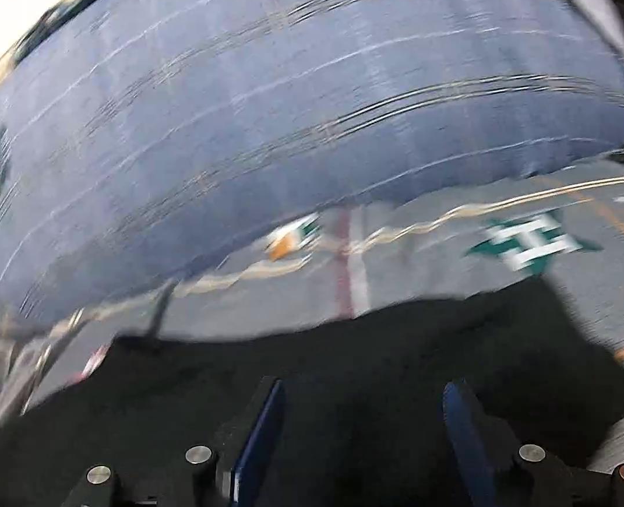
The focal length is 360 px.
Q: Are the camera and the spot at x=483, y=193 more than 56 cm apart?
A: nope
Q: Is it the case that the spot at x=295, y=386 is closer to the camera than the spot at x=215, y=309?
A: yep
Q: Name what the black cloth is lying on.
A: Grey patterned fabric
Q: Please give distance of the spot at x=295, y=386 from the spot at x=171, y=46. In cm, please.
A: approx. 41.6 cm
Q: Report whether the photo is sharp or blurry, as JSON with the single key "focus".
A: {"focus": "blurry"}
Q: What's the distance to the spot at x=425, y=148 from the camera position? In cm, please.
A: approx. 38.1 cm
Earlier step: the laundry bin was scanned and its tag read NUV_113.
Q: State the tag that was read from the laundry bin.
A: NUV_113
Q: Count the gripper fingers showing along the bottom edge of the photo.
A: Two
